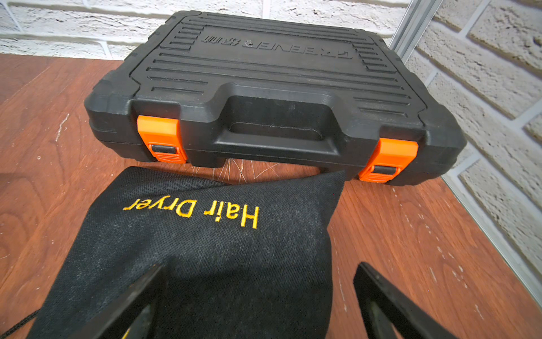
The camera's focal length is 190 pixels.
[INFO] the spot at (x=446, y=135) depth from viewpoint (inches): 6.6
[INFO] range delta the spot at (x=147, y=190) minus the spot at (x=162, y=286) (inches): 2.8
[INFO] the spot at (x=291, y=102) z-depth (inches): 7.2
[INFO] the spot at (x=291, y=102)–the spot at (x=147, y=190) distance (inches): 5.8
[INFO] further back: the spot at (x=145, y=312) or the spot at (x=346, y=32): spot at (x=346, y=32)
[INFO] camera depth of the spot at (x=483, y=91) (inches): 9.8
